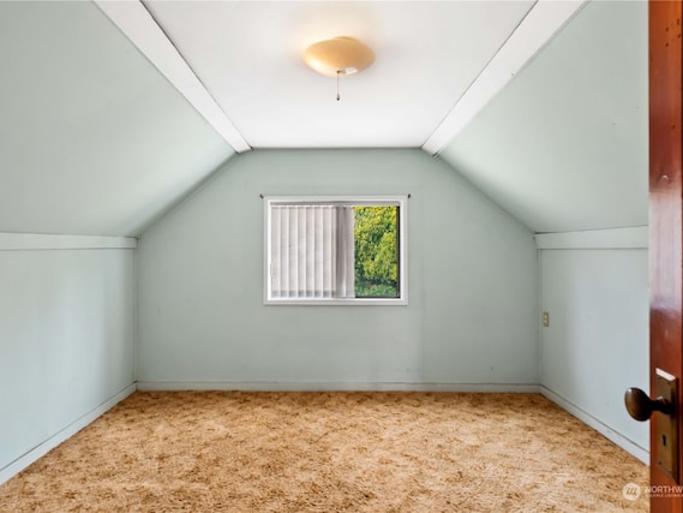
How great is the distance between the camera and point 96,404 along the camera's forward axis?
2893 millimetres

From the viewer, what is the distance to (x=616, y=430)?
256 centimetres

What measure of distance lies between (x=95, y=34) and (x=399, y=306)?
9.25 ft

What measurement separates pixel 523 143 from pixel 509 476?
1886 millimetres

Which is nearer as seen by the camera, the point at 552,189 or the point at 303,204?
the point at 552,189

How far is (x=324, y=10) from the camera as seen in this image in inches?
61.5

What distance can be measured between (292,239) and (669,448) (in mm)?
3170

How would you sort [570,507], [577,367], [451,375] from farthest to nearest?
[451,375], [577,367], [570,507]

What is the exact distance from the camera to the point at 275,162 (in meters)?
3.54

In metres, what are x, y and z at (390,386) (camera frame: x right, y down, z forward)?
(0.42, 1.13, 3.50)

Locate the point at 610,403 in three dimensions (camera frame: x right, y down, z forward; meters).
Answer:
(1.72, 0.94, 2.62)

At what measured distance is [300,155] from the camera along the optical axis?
3.54 m

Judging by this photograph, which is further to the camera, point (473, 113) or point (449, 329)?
point (449, 329)

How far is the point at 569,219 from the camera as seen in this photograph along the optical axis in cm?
285

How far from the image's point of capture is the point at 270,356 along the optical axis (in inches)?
138

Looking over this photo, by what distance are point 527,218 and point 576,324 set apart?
911mm

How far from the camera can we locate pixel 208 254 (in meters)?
3.51

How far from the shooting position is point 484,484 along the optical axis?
2109 mm

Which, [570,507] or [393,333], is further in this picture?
[393,333]

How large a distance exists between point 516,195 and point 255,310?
2337mm

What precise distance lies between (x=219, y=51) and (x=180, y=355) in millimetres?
2607

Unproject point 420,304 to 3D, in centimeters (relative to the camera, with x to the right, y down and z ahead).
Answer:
(69, 42, 354)

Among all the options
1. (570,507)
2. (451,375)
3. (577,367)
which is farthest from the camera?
(451,375)
